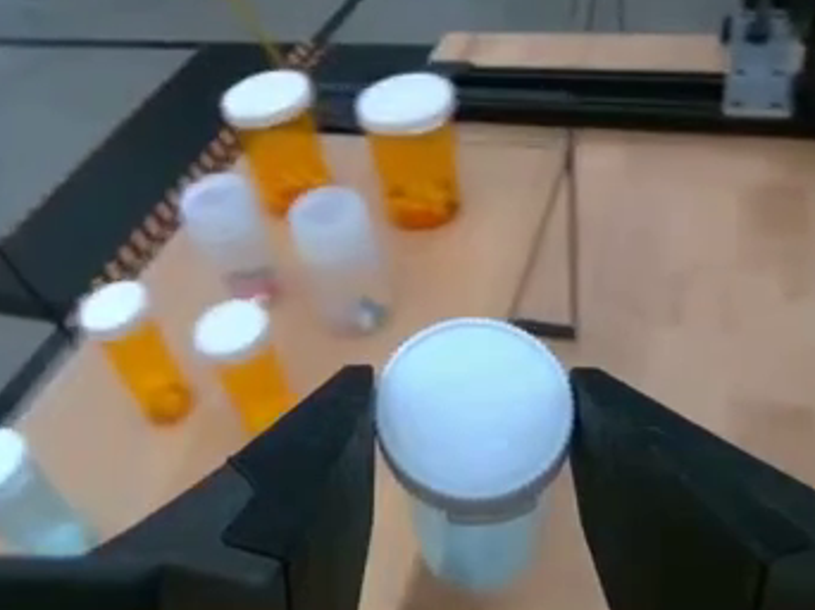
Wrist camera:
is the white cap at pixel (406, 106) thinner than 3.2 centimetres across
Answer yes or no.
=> No
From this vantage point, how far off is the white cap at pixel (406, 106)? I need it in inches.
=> 14.0
